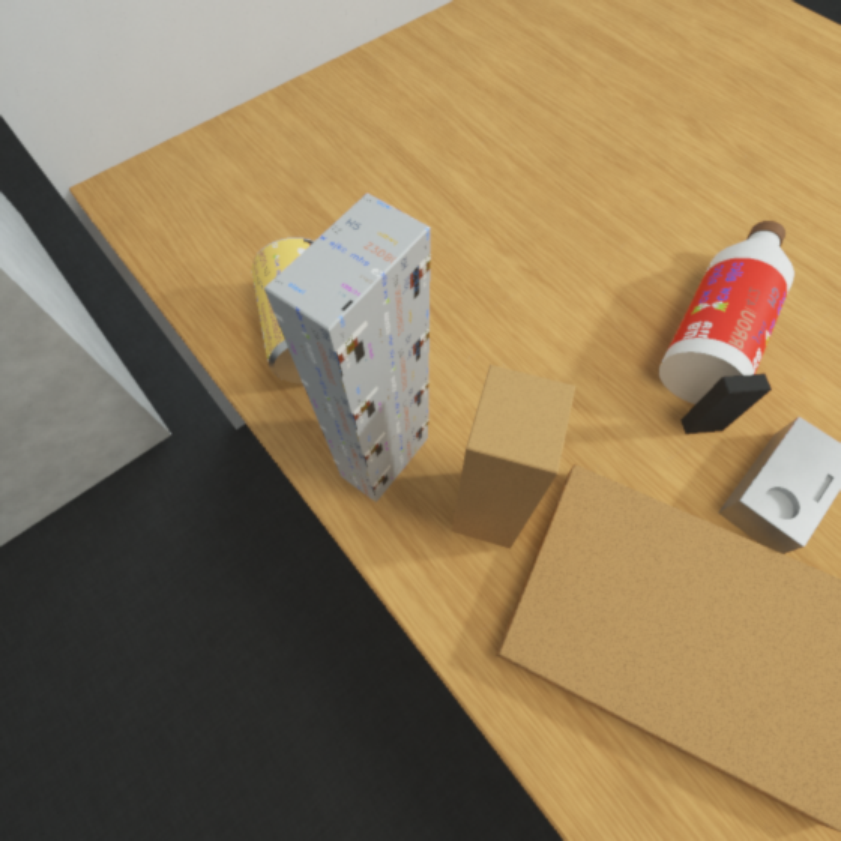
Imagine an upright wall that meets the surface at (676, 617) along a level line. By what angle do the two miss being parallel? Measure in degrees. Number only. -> 90
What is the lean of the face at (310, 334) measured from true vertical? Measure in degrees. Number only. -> 0
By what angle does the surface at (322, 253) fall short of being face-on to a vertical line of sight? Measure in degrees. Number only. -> 0
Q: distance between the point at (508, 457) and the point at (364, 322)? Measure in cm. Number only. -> 9.9
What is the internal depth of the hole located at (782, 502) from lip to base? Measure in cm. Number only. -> 0.8
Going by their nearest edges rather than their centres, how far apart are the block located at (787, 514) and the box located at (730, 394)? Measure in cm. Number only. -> 3.4
